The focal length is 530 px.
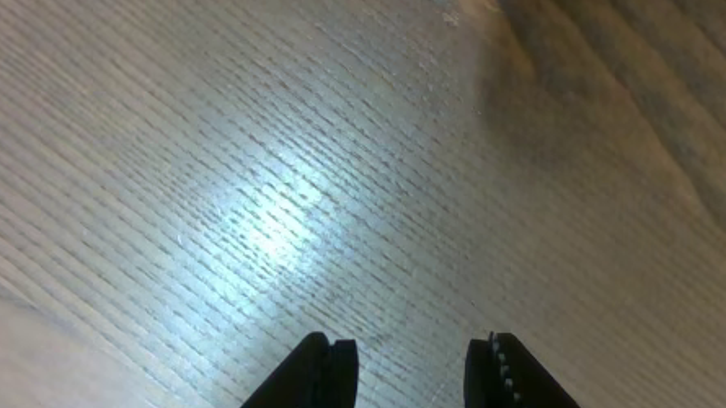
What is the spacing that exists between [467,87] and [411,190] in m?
0.039

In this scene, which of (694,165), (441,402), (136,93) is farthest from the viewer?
(441,402)

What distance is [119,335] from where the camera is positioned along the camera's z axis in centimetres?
21.9

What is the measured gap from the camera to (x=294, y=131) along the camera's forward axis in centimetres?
18.2

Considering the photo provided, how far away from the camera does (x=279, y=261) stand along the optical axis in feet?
0.649

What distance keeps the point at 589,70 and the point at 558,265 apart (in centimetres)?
6.7

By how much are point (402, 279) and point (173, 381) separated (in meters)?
0.103

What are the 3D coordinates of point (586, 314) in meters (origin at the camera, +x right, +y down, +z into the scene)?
(0.080, 0.040, 0.186)

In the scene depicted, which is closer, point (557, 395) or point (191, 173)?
point (557, 395)

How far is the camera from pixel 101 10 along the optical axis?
179 millimetres

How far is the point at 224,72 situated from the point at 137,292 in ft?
0.303

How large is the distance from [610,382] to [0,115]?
0.241 meters

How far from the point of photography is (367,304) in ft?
0.649

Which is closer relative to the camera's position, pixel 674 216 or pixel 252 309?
pixel 674 216

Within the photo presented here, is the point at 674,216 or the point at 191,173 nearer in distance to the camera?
the point at 674,216

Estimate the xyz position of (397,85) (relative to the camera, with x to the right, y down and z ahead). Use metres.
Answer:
(0.011, -0.039, 0.171)

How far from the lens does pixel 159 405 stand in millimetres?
227

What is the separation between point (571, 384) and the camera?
195mm

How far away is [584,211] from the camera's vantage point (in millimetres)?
174

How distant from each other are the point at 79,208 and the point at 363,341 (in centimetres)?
11.6

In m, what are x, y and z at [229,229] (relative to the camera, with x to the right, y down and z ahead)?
(-0.048, 0.009, 0.197)

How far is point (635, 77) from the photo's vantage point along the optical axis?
0.159 m

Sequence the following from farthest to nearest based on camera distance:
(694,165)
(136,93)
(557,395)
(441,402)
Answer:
(441,402) > (136,93) > (694,165) > (557,395)
